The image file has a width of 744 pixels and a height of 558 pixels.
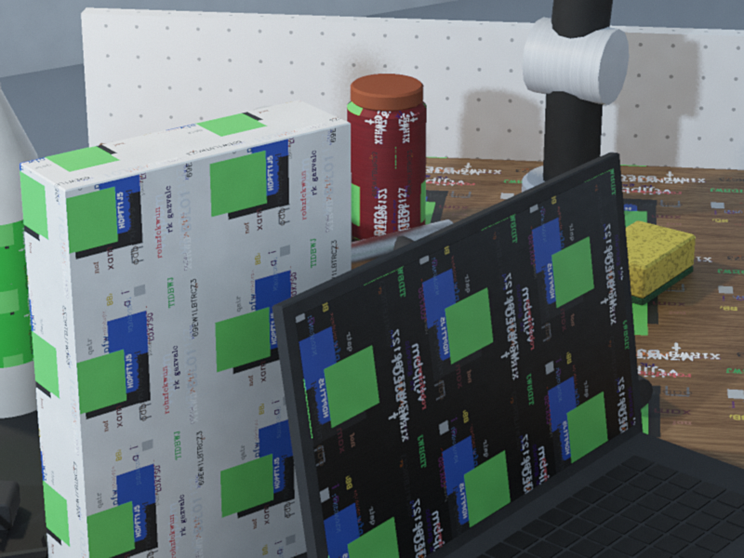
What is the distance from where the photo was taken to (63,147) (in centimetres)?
415.5

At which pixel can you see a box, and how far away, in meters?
(178, 329), 1.167 meters

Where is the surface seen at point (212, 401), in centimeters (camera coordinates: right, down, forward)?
(-9.5, 7.3, 120.0)

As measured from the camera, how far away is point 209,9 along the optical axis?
481.1cm

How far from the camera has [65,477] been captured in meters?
1.183

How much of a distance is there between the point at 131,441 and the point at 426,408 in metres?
0.184

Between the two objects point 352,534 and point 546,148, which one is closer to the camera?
point 352,534

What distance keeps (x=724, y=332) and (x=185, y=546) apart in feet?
1.818

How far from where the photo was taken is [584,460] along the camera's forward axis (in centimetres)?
136.6

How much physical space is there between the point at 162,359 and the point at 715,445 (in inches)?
17.78

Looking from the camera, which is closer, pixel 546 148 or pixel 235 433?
pixel 235 433

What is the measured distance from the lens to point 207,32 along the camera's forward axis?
1.946m

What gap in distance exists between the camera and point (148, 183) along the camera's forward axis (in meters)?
1.122

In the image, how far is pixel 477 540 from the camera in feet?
4.199

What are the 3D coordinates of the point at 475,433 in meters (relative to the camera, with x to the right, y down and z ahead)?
(0.066, 0.098, 1.270)

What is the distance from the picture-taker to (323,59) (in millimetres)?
1943

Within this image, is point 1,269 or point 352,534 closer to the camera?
point 352,534

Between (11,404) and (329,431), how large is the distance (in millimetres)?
376
